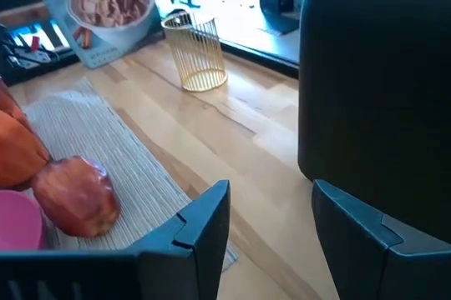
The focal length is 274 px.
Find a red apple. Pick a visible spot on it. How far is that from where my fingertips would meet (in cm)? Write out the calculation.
Where the fingertips would meet: pixel (277, 198), depth: about 10.9 cm
Red apple: pixel (76, 196), depth: about 22.5 cm
Forward = object depth - fingertip depth = 22.5 - 10.9 = 11.6 cm
Right of the fingertips: about -15.6 cm
Down from the fingertips: about 1.9 cm
Distance = sqrt(forward^2 + right^2 + down^2) = sqrt(11.6^2 + (-15.6)^2 + 1.9^2) = 19.5 cm
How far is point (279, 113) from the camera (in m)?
0.363
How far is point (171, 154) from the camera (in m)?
0.329
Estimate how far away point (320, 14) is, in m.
0.160
